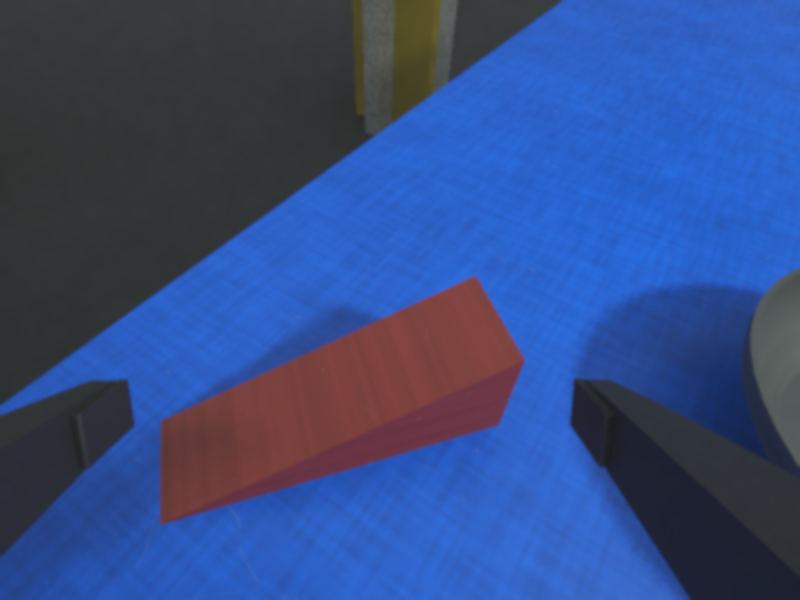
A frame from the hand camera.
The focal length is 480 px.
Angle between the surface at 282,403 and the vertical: 70 deg
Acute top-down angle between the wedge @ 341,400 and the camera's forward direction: 70 deg
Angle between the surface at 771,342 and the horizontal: 44 deg
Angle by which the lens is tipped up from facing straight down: 41 deg
